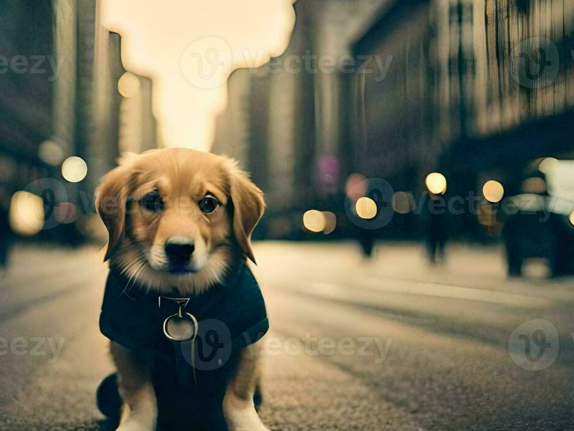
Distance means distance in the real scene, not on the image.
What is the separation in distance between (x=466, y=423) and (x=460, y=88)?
148 ft

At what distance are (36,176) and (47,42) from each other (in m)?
38.6

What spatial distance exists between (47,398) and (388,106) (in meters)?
62.6

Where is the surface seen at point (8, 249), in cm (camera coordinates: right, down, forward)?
(-583, 71, 1788)

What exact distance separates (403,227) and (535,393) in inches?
2087

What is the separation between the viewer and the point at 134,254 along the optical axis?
334cm

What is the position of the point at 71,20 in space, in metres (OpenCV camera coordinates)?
(-3.13, -2.83, 12.51)

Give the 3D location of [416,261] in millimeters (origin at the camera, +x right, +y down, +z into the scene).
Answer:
(3639, 1302, 24549)

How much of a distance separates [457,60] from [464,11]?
2.64 metres

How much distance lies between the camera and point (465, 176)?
44.9 metres

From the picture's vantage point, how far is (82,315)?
9679mm

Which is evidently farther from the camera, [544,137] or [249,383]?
[544,137]

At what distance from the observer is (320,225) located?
75.3m

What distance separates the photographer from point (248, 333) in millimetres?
3342

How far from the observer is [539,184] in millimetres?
15388

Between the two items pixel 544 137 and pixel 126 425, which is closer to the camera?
pixel 126 425

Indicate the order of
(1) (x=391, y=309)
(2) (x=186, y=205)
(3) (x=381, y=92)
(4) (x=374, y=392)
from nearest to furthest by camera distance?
1. (2) (x=186, y=205)
2. (4) (x=374, y=392)
3. (1) (x=391, y=309)
4. (3) (x=381, y=92)

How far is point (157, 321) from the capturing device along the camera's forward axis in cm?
331

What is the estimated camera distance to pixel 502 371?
18.5 ft

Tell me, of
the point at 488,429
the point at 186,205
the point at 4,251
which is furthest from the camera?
the point at 4,251

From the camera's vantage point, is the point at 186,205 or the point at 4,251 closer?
the point at 186,205

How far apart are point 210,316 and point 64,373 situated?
8.32 feet

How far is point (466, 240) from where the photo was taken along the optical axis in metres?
42.3
